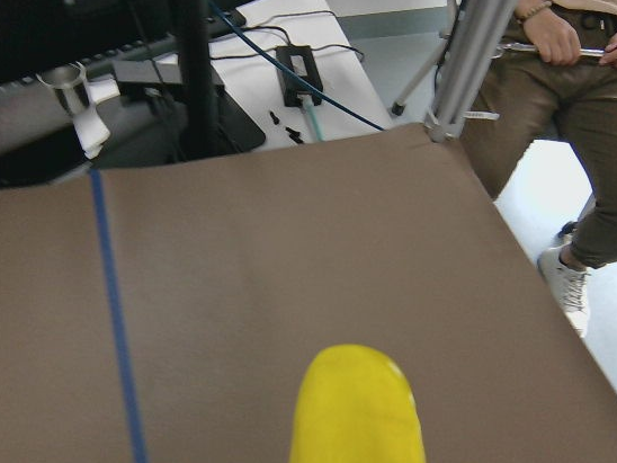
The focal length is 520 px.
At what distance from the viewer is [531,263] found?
0.526 metres

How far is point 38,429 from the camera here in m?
0.387

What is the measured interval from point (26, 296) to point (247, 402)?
0.214m

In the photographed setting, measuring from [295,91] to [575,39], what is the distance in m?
0.594

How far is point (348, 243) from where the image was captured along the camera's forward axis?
0.515 meters

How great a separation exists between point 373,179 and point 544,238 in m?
1.189

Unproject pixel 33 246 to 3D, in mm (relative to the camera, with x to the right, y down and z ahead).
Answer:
(-254, 14, 475)

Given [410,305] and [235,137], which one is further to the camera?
[235,137]

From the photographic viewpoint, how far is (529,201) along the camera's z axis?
1.652 metres

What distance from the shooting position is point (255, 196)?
53.6 centimetres

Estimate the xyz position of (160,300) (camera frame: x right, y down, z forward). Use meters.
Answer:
(-0.132, 0.061, 0.458)

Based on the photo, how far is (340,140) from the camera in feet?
1.953

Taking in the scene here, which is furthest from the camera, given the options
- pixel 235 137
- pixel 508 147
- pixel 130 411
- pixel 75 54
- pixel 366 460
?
pixel 508 147

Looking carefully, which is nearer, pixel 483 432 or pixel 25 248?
pixel 483 432

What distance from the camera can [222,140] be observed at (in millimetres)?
659

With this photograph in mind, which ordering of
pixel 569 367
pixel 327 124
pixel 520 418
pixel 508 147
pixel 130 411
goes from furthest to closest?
pixel 508 147 > pixel 327 124 > pixel 569 367 > pixel 520 418 > pixel 130 411

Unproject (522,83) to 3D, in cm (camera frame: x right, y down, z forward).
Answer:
(41.7, -28.7, 102.1)

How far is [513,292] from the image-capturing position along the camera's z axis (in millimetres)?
504

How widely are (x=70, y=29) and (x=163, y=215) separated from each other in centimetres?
21.7

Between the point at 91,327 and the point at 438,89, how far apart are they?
431 millimetres

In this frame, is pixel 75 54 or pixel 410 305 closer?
pixel 410 305

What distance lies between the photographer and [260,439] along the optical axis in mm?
401

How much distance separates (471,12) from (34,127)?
49.7 cm
